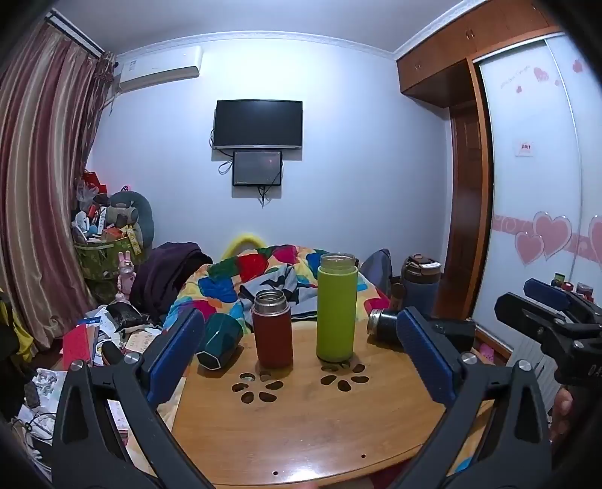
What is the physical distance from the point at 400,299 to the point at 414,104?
2471mm

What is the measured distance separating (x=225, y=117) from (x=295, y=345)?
6.075ft

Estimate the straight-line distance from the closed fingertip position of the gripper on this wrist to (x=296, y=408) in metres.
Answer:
0.225

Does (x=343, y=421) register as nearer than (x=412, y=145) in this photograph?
Yes

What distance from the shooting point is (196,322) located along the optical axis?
0.319 ft

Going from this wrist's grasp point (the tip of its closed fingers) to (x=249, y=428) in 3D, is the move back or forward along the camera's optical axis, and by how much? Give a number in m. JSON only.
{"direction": "forward", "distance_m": 0.085}

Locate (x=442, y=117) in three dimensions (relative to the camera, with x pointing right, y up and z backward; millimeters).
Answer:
(1662, 1479, -2048)

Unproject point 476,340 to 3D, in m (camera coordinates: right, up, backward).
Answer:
(1.222, -0.681, -1.164)

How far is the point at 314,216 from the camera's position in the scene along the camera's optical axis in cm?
202.2

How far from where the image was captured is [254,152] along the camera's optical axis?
1.753 metres

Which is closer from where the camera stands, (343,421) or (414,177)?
(343,421)

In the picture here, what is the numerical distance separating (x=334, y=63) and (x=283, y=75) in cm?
53.1

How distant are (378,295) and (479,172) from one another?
196.9 cm

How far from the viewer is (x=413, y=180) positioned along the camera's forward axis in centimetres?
212.7

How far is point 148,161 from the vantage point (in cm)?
162.3

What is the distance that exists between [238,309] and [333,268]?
21.46 inches

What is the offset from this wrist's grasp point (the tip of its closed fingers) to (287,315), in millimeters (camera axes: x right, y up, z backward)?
(-21, -72, -200)

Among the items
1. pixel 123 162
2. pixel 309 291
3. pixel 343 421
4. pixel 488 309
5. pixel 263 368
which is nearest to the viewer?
pixel 343 421

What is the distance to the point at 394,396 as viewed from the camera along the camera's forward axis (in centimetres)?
25.8

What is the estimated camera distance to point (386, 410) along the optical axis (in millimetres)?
235

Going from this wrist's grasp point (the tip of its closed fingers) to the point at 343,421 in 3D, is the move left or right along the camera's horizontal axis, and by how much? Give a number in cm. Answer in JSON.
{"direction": "right", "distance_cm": 5.4}

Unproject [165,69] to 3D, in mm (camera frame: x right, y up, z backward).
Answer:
(-1212, 1556, -1340)

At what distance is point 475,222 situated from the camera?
187.5cm

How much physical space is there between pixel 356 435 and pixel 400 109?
2.574 m

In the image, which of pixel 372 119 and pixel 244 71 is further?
pixel 372 119

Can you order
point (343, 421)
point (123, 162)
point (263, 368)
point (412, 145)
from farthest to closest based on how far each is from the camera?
point (412, 145)
point (123, 162)
point (263, 368)
point (343, 421)

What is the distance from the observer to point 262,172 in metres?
1.798
